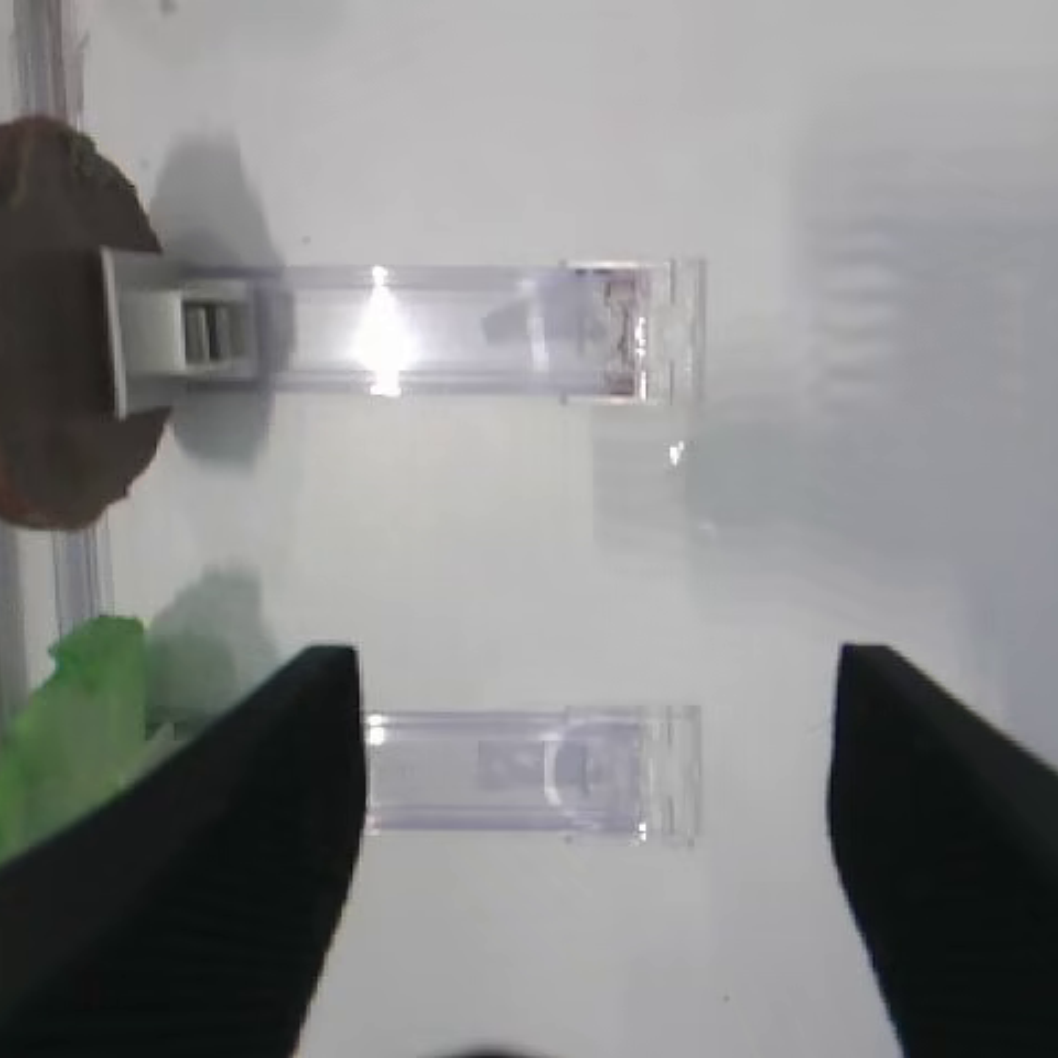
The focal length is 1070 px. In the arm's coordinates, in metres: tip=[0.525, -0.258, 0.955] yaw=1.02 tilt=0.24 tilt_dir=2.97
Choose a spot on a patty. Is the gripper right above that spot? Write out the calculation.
Patty: pixel (20, 322)
Spot straight below the gripper: (649, 492)
Error right in the picture ≈ -0.122 m
Error up in the picture ≈ 0.044 m
Picture right, in the arm's axes = (cos(yaw), sin(yaw)) = (cos(1.02), sin(1.02)) = (0.523, 0.852)
Picture up, in the arm's axes = (-sin(yaw), cos(yaw)) = (-0.852, 0.523)
Move = error right × picture right + error up × picture up = -0.122 × (0.523, 0.852) + 0.044 × (-0.852, 0.523) = (-0.101, -0.081) m
Goal = tip + move = (0.525, -0.258) + (-0.101, -0.081) = (0.424, -0.339) m
Distance to move = √((-0.101)² + (-0.081)²) = 0.129 m
Lined up (within 0.02 m)? 0.129 ≥ 0.02, so no
